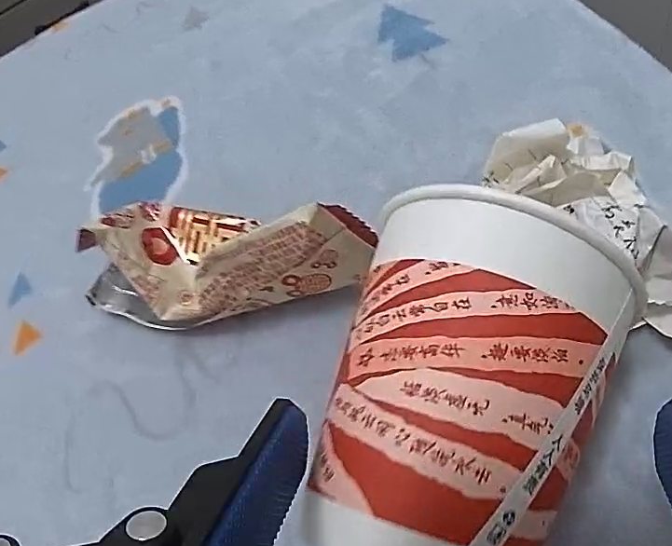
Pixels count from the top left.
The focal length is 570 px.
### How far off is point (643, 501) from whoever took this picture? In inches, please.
5.2 in

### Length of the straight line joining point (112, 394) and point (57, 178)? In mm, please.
137 mm

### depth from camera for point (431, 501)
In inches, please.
3.8 in

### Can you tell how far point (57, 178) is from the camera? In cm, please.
27.2 cm

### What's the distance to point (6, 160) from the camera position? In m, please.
0.299 m

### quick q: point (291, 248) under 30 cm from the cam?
yes

